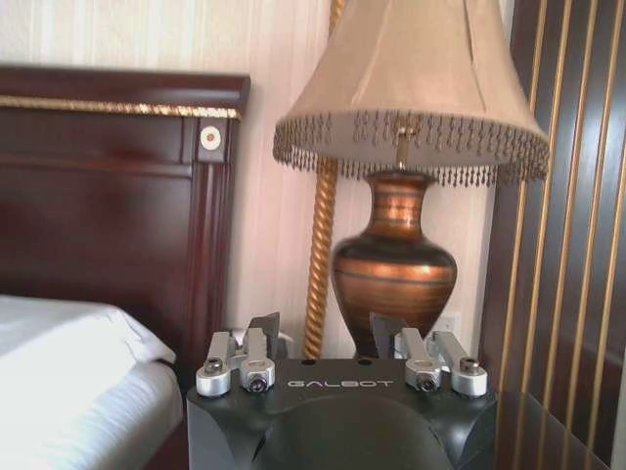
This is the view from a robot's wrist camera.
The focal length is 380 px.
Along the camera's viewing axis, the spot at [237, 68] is 0.98m out.
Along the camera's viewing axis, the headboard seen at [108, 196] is 0.91m out.
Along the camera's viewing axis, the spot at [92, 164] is 0.91m out.
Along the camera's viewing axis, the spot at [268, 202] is 0.99m out.
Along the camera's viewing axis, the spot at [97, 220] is 0.91m out.
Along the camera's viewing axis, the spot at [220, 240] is 0.91m out.
